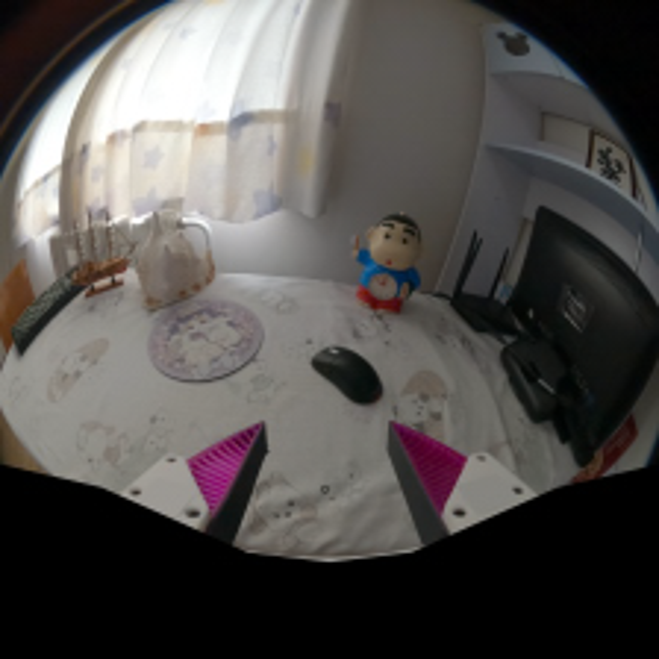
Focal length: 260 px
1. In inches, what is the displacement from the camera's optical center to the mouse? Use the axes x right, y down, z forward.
(1.1, 2.6, 15.4)
